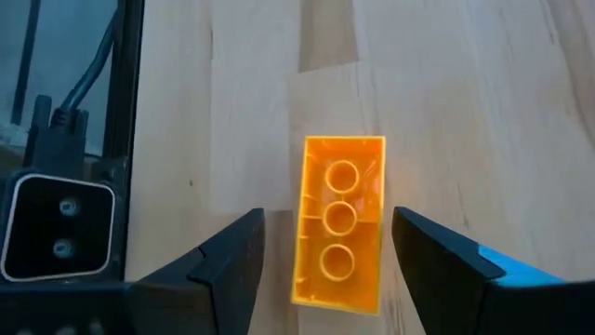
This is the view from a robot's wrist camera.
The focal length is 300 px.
how far do I still have to push forward to be even with the yellow-orange rectangular plastic brick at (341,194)
Answer:
0.9cm
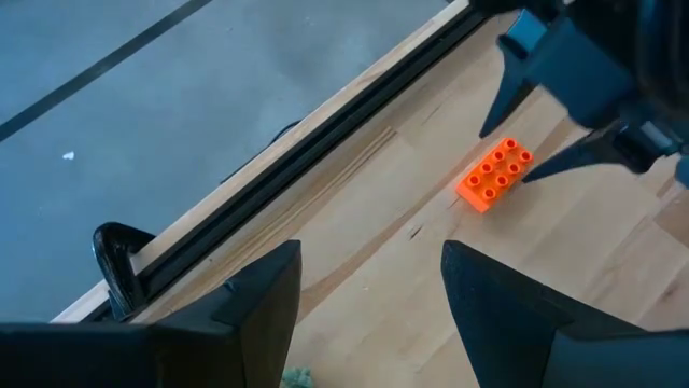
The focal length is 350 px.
how far do I still have to push forward to be even with the small orange block
(A) 4.0cm
(B) 18.9cm
(C) 41.0cm
(D) 8.7cm
Answer:
(B) 18.9cm
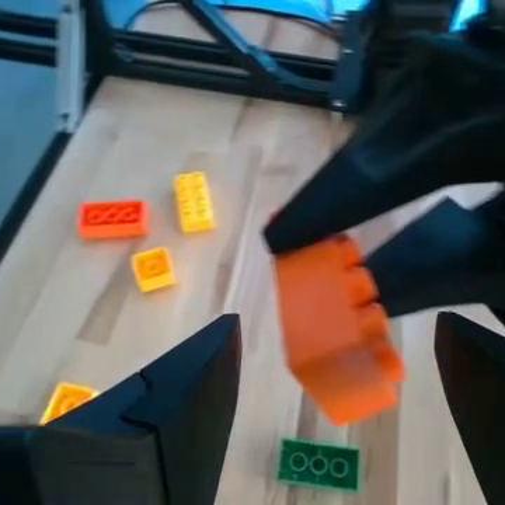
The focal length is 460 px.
how far do I still have to push forward to be even with the green block at (321,465)
(A) 18.0cm
(B) 8.5cm
Answer:
(A) 18.0cm
